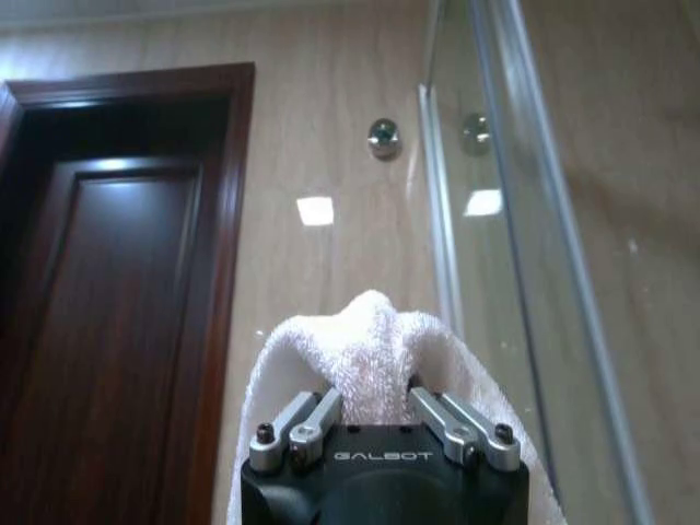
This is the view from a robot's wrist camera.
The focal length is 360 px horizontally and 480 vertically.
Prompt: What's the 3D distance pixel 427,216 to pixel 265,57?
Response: 68.9 centimeters

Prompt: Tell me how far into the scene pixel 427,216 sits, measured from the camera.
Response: 95.3 centimeters

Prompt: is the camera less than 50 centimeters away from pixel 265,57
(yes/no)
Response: no

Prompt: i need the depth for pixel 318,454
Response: 12.4 centimeters

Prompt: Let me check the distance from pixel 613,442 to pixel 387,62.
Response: 103.4 centimeters

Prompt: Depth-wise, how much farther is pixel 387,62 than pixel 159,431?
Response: 24.9 centimeters

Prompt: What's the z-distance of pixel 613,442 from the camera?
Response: 33.8 centimeters

